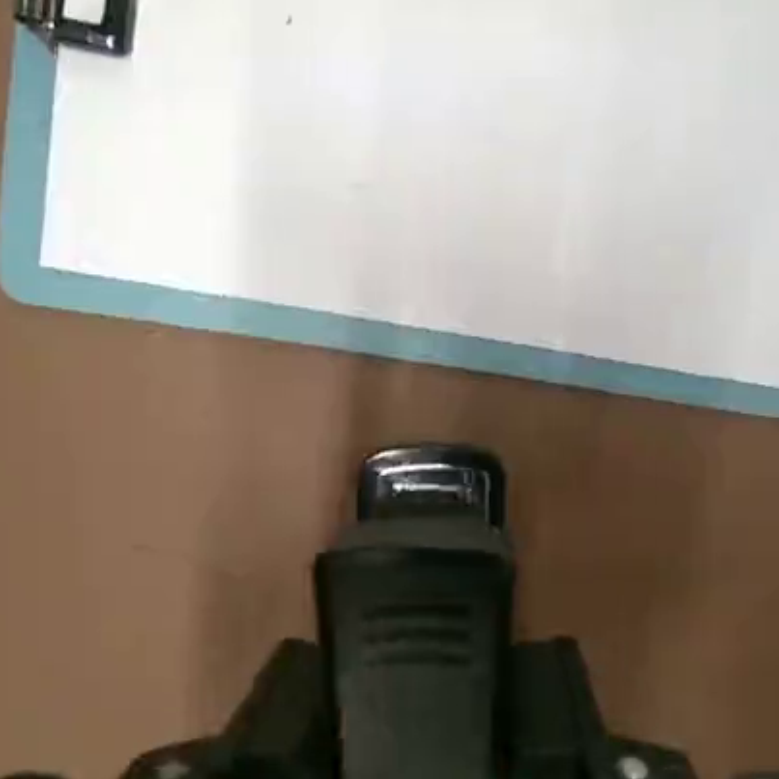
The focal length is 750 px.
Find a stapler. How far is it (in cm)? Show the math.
Pixel: (414, 642)
Endpoints: (325, 667), (505, 667)
Apparent span = 505 - 325 = 180 px
Real span ~ 2.8 cm
Depth = focal length * real span / apparent span = 750 * 2.8 / 180 = 11.7 cm
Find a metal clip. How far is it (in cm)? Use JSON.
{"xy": [89, 31], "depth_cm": 17.8}
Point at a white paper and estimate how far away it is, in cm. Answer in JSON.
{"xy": [625, 159], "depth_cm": 19.6}
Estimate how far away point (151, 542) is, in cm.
20.0
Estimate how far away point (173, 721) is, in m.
0.205
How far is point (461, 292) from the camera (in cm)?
19.7
